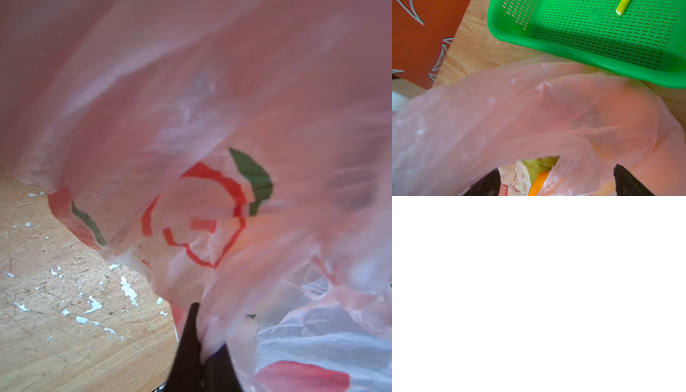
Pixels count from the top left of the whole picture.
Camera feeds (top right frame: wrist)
the yellow banana @ (624,3) sideways correction: 0.127 meters to the right
the green basket @ (576,54) forward offset from the fingertips along the gripper's axis: 0.117 meters
the yellow banana @ (624,3) distance along gripper axis: 0.222 meters
left or right from the jaws to the green basket @ (576,54): right
vertical error from the tool axis to the yellow banana @ (624,3), wrist view: 0.133 meters up
